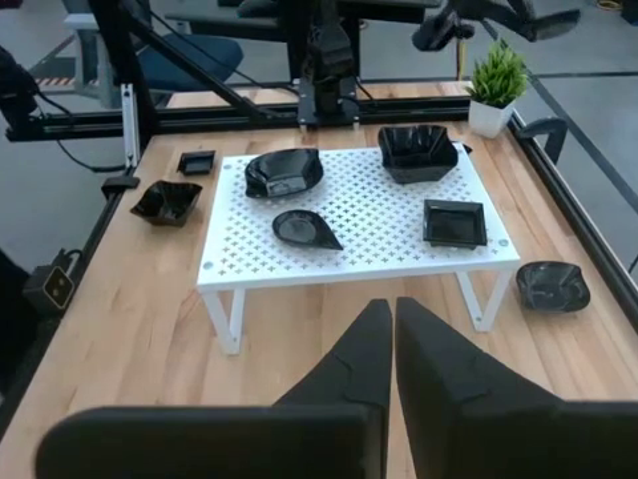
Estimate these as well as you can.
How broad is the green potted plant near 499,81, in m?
about 0.087 metres
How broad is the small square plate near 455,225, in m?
about 0.061 metres
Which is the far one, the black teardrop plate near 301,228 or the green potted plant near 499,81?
the green potted plant
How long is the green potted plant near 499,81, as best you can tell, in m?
about 0.152 metres
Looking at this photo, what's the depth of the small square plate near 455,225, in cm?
about 44.4 centimetres
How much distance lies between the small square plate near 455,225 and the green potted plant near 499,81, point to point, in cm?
about 44.0 centimetres
